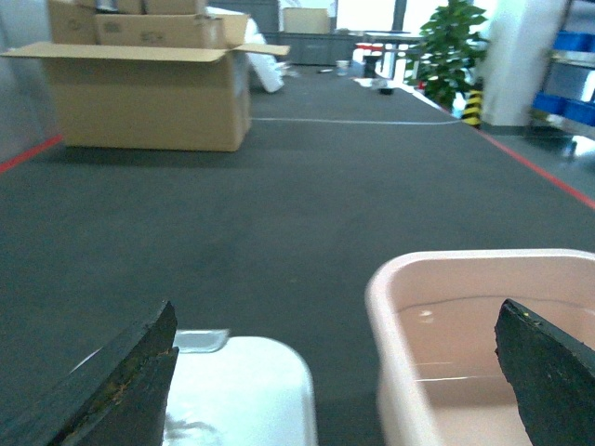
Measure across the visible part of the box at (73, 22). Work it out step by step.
Physical size ≈ 11.3 cm
Endpoints: (49, 22), (94, 22)
Size in the image = 94 - 49 = 45 px
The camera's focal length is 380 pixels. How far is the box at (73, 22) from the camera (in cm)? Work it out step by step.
Depth = focal length · physical size / size in the image = 380 · 11.3 / 45 = 95.4 cm
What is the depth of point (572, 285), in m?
0.32
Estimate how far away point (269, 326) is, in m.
0.46
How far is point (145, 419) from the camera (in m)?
0.08
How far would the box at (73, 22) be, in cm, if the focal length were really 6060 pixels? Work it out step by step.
Depth = focal length · physical size / size in the image = 6060 · 11.3 / 45 = 1521.7 cm
